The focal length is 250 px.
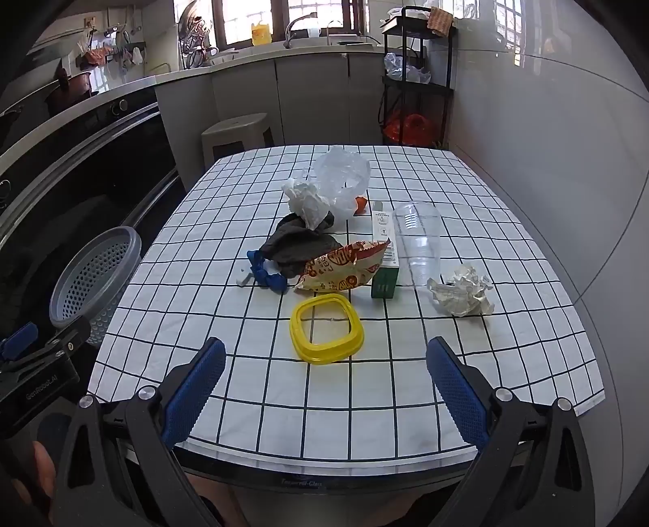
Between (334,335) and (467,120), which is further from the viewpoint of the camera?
(467,120)

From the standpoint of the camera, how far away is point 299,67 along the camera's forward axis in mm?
886

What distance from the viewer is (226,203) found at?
0.44 metres

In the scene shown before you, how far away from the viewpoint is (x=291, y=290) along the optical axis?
28.9 cm

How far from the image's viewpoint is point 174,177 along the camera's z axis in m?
0.80

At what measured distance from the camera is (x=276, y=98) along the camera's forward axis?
1.01 metres

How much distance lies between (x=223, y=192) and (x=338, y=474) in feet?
1.70

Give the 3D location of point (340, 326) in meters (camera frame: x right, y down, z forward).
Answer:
(0.015, 0.051, 0.253)

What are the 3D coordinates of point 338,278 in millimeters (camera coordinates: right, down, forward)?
(12, 2, 252)

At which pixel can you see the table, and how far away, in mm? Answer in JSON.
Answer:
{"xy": [527, 345], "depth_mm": 210}

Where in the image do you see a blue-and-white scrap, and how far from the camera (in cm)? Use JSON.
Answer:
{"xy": [266, 276], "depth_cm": 28.8}

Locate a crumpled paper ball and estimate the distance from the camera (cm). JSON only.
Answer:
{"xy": [465, 292], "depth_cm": 23.1}

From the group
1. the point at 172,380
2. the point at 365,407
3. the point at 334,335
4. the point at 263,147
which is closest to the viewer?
the point at 172,380

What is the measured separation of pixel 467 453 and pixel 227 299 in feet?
1.00

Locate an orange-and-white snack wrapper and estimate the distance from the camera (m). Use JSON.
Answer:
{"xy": [345, 270], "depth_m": 0.241}

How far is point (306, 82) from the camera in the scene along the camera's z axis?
0.95 m

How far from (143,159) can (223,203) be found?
508 mm

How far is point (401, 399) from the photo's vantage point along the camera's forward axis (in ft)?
0.64

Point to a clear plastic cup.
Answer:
(418, 239)

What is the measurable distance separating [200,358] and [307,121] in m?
1.32

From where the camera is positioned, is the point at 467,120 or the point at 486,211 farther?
the point at 467,120

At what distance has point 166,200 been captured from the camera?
2.514 feet

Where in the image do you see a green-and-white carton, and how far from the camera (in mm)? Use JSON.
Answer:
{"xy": [385, 260], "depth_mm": 243}
